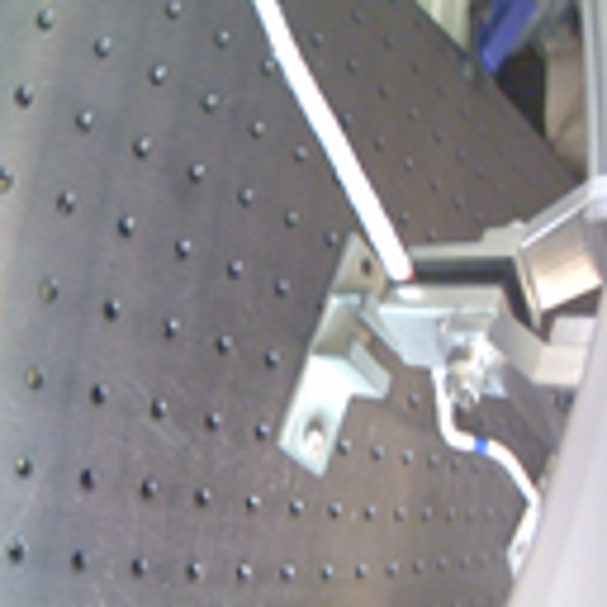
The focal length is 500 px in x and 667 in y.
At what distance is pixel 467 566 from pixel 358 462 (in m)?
0.129

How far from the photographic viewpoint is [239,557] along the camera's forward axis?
8.42 inches

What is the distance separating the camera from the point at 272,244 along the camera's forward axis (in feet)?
0.743

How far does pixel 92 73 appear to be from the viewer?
0.177 m

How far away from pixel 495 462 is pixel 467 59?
21.5 cm

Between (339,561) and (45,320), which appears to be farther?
(339,561)

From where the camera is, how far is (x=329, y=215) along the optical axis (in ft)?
0.808

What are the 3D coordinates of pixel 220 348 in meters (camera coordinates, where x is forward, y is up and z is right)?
(0.213, -0.013, -0.034)

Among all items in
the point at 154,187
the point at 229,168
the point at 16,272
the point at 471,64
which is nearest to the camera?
the point at 16,272

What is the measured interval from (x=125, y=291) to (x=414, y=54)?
0.205m

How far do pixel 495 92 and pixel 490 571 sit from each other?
10.53 inches

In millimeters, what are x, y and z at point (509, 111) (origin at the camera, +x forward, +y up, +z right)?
(358, 114, 162)

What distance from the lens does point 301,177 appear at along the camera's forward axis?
236mm

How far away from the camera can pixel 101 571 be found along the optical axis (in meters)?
0.177

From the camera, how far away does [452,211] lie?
12.10 inches

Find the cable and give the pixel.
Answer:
(334, 130)

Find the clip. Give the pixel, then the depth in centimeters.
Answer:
[343, 358], 21.6 centimeters

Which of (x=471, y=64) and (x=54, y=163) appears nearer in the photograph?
(x=54, y=163)

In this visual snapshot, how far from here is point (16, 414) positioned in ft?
0.526

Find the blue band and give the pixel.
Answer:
[481, 443]
